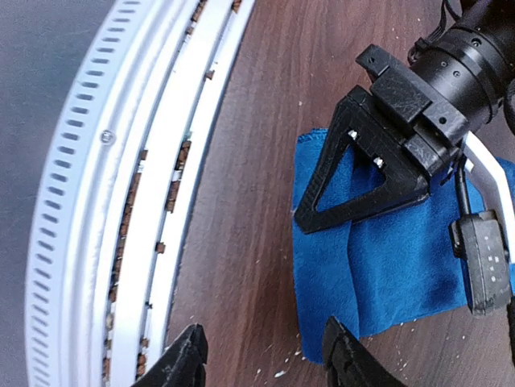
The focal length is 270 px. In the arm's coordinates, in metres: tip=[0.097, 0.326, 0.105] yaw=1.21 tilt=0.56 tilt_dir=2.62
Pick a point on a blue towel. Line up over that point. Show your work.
Blue towel: pixel (383, 272)
Going straight down, the gripper lands at: (252, 289)
Gap right in the image ≈ 0.091 m
Gap up in the image ≈ 0.009 m
Image right, in the arm's axes = (cos(yaw), sin(yaw)) = (cos(1.21), sin(1.21)) = (0.353, 0.936)
Image up, in the arm's axes = (-sin(yaw), cos(yaw)) = (-0.936, 0.353)
Move = gap right × image right + gap up × image up = 0.091 × (0.353, 0.936) + 0.009 × (-0.936, 0.353) = (0.024, 0.088) m
Target = tip + move = (0.097, 0.326) + (0.024, 0.088) = (0.121, 0.414) m
Distance to move = √(0.024² + 0.088²) = 0.091 m
Lined up already (within 0.02 m)? 0.091 ≥ 0.02, so no
